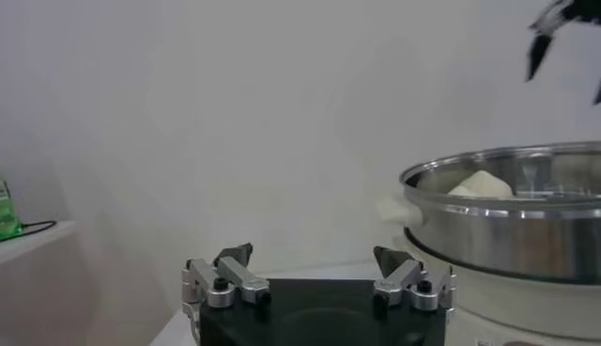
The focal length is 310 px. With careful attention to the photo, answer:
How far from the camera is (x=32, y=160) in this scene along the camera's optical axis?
2.387 feet

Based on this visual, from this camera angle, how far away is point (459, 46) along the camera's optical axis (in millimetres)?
564

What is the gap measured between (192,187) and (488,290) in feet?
1.93

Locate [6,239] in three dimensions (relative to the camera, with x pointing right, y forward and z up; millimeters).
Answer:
(-532, 551, -116)

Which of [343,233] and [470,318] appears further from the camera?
[343,233]

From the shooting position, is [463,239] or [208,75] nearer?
[463,239]

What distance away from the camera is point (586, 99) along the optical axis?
1.811 feet

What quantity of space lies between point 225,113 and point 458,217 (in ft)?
1.63

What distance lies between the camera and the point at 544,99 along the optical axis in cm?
56.3

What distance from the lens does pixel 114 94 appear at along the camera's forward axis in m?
0.67

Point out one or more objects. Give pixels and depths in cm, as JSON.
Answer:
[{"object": "steamer", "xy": [507, 235], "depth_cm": 26.6}]

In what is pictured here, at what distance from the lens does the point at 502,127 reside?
0.58 m

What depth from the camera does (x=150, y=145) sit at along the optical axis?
68.2 cm

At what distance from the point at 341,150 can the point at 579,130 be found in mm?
439

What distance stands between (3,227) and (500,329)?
2.533 ft

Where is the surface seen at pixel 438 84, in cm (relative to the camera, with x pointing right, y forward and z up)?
(25.8, 58.3, 17.0)

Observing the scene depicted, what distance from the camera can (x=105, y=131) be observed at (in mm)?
689

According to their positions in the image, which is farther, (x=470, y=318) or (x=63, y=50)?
(x=63, y=50)
